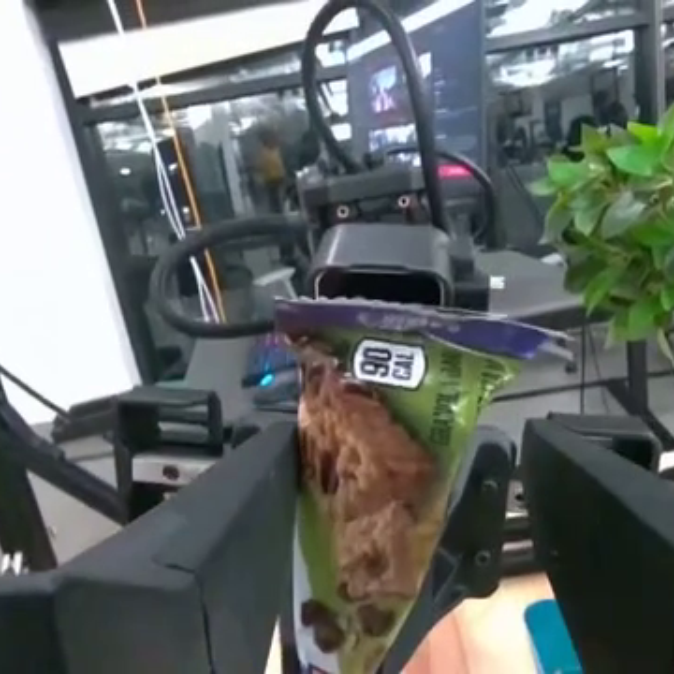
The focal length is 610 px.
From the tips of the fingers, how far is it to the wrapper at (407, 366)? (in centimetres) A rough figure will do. ~2 cm.
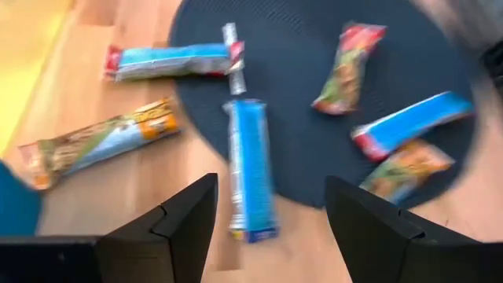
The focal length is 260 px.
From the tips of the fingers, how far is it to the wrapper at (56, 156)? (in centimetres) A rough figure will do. ~19 cm.
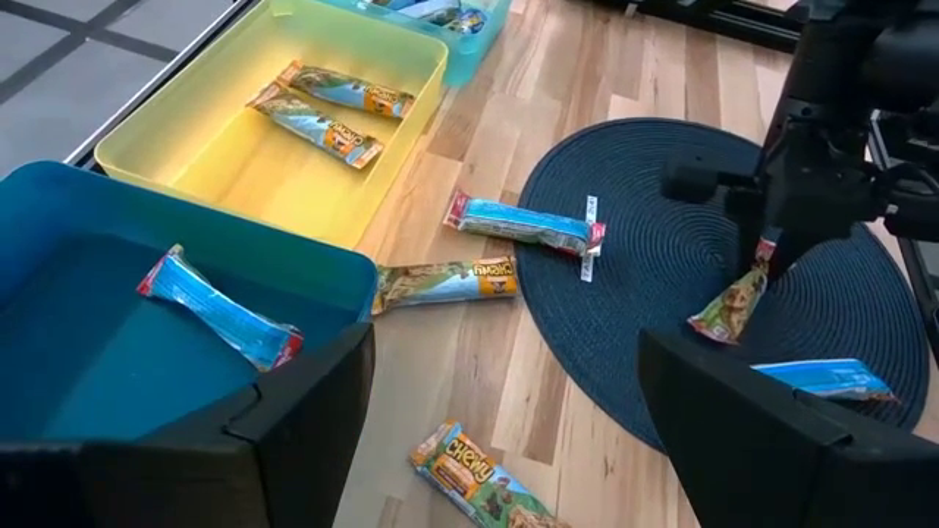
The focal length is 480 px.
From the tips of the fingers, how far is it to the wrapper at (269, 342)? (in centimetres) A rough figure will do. ~26 cm.
